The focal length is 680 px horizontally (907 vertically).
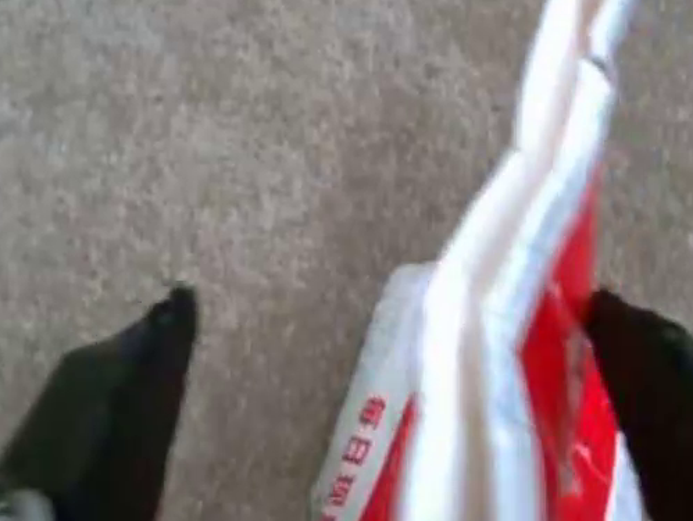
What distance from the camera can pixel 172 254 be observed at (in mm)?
182

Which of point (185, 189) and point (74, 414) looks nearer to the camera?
point (74, 414)

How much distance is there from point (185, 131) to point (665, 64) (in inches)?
7.20

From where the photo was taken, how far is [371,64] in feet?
0.77

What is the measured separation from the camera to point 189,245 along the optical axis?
185 millimetres

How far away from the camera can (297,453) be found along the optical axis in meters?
0.16

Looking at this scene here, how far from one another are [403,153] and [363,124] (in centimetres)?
1.5

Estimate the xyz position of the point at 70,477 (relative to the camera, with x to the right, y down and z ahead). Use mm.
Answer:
(-32, 19, 78)

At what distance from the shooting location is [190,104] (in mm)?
210

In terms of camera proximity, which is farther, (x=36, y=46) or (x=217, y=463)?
(x=36, y=46)

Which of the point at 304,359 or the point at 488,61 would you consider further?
the point at 488,61

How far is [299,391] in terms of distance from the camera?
17.0cm

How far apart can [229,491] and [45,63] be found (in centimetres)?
11.7

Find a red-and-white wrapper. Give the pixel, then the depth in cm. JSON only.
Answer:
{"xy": [495, 449], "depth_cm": 9.3}

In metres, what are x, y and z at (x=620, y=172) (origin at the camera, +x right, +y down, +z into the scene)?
(0.092, -0.022, 0.231)

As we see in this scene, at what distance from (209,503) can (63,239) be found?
68 millimetres

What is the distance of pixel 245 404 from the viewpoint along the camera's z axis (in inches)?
6.49

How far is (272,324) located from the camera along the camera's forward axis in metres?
0.18
